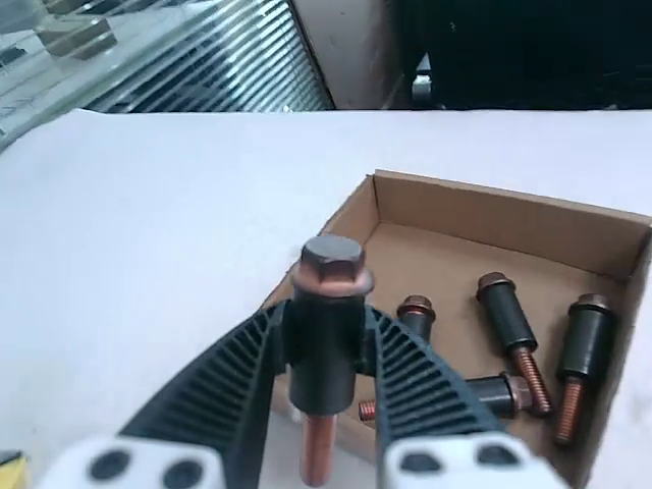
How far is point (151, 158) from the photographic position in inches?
19.33

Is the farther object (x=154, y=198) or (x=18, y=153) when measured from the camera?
(x=18, y=153)

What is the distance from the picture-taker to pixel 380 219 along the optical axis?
0.323 meters

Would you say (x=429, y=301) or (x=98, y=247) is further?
(x=98, y=247)

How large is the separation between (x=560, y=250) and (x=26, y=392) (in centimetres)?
33.4

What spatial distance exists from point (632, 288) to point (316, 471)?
6.79 inches

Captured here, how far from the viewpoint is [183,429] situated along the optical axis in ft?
0.276

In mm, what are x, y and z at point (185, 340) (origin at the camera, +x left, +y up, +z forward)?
(94, -60, 291)

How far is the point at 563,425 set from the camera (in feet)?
0.627

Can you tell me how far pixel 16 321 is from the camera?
0.344 meters

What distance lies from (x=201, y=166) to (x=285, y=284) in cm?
24.9

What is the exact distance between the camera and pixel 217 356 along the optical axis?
0.338ft

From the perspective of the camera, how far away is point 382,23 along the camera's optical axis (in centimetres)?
142.0

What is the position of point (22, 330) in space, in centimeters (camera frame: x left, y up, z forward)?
(22.7, -6.2, 33.5)

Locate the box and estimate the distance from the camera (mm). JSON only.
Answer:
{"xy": [489, 219], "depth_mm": 272}

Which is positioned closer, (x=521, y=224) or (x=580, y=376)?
(x=580, y=376)

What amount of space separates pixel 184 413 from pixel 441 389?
5.1cm

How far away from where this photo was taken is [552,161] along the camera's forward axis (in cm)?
33.6
